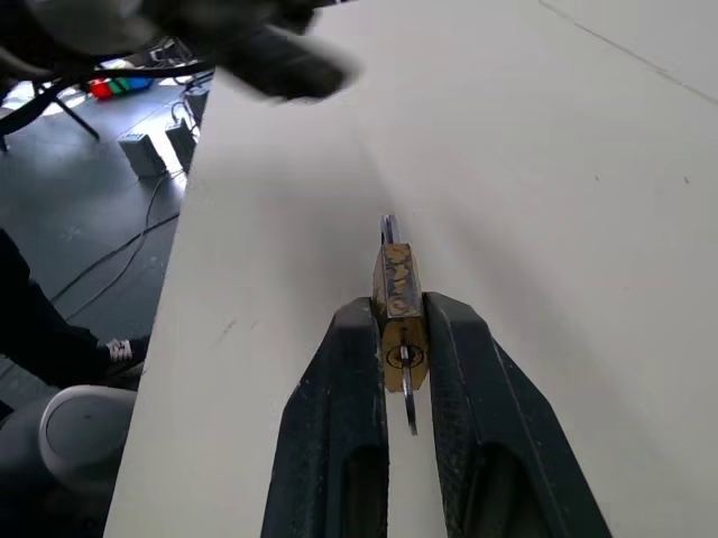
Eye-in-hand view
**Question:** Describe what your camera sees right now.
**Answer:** My dark gripper fingers are holding a small padlock with a key in it over a white table, with a blurry dark object at the upper left and a floor with cables and a person's foot beyond the table's edge.

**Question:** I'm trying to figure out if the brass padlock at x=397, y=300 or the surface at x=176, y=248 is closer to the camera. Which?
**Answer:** The brass padlock at x=397, y=300.

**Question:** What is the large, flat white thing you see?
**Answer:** A table top

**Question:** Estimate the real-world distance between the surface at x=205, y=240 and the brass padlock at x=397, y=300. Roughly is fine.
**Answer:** 8 inches.

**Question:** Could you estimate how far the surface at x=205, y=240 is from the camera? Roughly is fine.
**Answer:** 11 inches.

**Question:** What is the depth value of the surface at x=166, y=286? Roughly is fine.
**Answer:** 10 inches.

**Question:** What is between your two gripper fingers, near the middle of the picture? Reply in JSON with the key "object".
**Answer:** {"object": "padlock"}

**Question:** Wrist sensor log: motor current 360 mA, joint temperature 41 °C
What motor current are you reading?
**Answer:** The motor current reads 360 mA.

